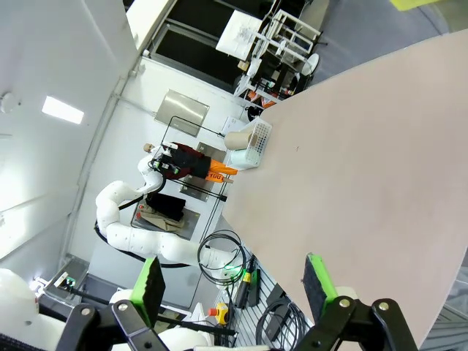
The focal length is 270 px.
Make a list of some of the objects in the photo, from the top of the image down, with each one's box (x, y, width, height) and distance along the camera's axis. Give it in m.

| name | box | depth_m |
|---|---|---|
| ceiling light | [42, 96, 42, 28] | 2.177 |
| white plastic basket | [229, 118, 43, 52] | 1.097 |
| brown paper roll | [224, 132, 33, 18] | 1.138 |
| black cloth | [146, 193, 40, 29] | 4.316 |
| yellow and black screwdriver | [235, 255, 20, 54] | 1.053 |
| black cable coil | [255, 298, 51, 52] | 0.686 |
| yellow object | [215, 303, 13, 22] | 1.083 |

